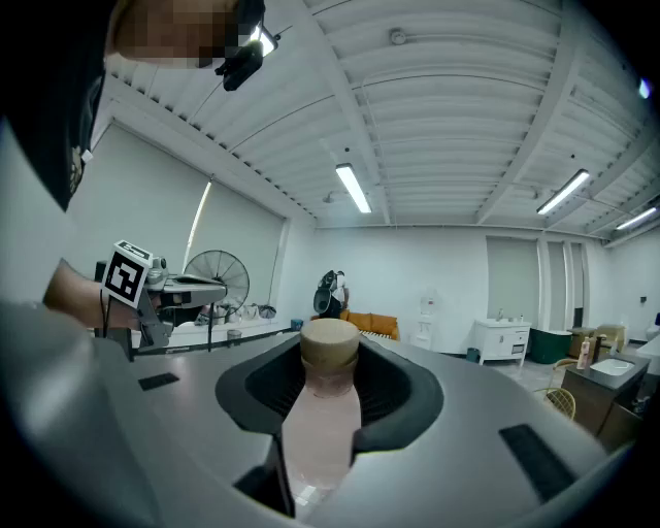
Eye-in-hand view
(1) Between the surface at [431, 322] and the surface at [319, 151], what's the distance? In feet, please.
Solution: ~11 feet.
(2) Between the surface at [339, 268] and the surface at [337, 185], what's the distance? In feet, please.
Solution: ~6 feet.
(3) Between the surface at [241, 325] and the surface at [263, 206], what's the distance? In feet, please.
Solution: ~8 feet.
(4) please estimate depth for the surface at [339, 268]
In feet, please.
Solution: ~12 feet.
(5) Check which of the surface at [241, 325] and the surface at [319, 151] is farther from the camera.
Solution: The surface at [241, 325].
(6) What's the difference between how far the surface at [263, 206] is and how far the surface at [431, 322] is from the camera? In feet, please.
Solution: ~2 feet.
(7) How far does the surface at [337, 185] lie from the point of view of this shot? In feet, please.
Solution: ~8 feet.
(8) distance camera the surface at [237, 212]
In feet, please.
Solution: ~8 feet.
